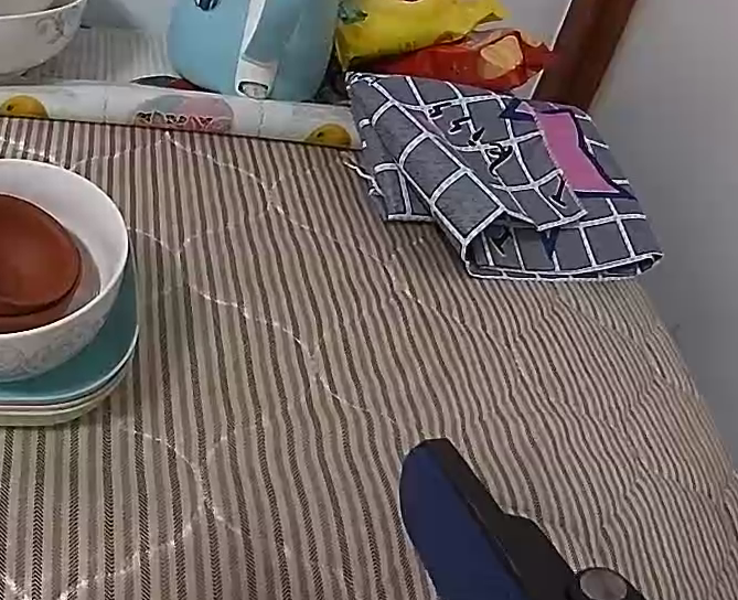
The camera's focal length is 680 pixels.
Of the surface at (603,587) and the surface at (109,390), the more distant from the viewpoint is the surface at (109,390).
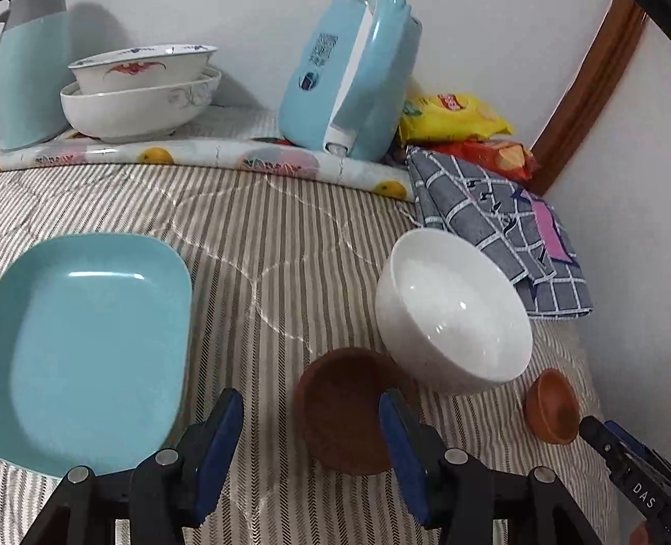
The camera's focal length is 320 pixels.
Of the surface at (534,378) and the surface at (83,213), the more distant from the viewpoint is the surface at (534,378).
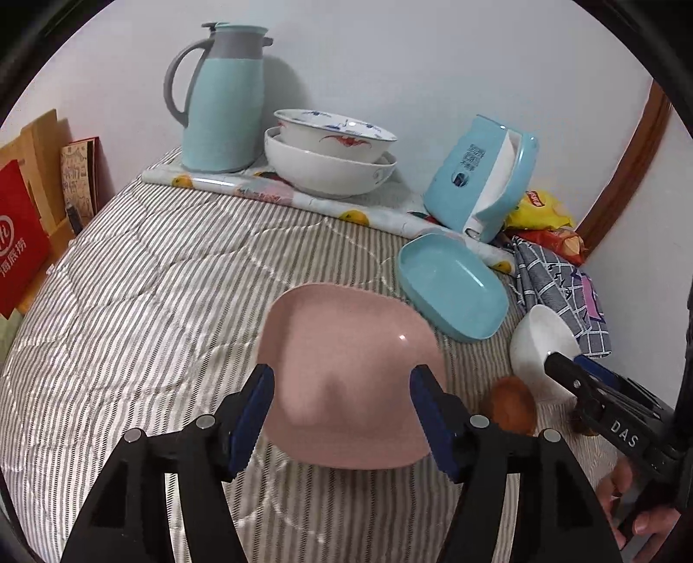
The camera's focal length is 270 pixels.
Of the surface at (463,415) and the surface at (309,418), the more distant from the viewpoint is the surface at (309,418).
